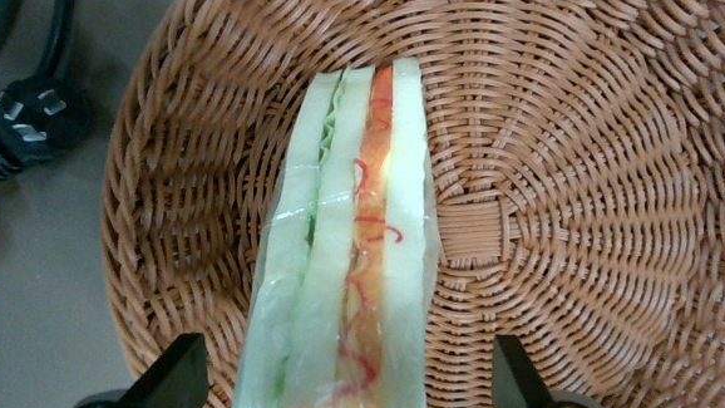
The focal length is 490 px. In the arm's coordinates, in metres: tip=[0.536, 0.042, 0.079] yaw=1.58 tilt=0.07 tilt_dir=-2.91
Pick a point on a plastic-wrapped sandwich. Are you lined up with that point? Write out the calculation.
Plastic-wrapped sandwich: pixel (329, 404)
Spot straight below the gripper: (353, 341)
Error right in the image ≈ -0.002 m
Error up in the image ≈ 0.003 m
Image right, in the arm's axes = (cos(yaw), sin(yaw)) = (cos(1.58), sin(1.58)) = (-0.009, 1.000)
Image up, in the arm's axes = (-sin(yaw), cos(yaw)) = (-1.000, -0.009)
Move = error right * image right + error up * image up = -0.002 * (-0.009, 1.000) + 0.003 * (-1.000, -0.009) = (-0.003, -0.002) m
New position = tip + move = (0.536, 0.042) + (-0.003, -0.002) = (0.533, 0.040) m
Distance to move = sqrt((-0.003)^2 + (-0.002)^2) = 0.004 m
Lined up (within 0.02 m)? 0.004 < 0.02, so yes
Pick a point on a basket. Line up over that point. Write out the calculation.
Basket: pixel (593, 23)
Spot straight below the gripper: (353, 341)
Error right in the image ≈ 0.104 m
Error up in the image ≈ 0.118 m
Image right, in the arm's axes = (cos(yaw), sin(yaw)) = (cos(1.58), sin(1.58)) = (-0.009, 1.000)
Image up, in the arm's axes = (-sin(yaw), cos(yaw)) = (-1.000, -0.009)
Move = error right * image right + error up * image up = 0.104 * (-0.009, 1.000) + 0.118 * (-1.000, -0.009) = (-0.119, 0.103) m
New position = tip + move = (0.536, 0.042) + (-0.119, 0.103) = (0.417, 0.145) m
Distance to move = sqrt((-0.119)^2 + 0.103^2) = 0.157 m
Lined up before moving (within 0.02 m)? 0.157 >= 0.02, so no
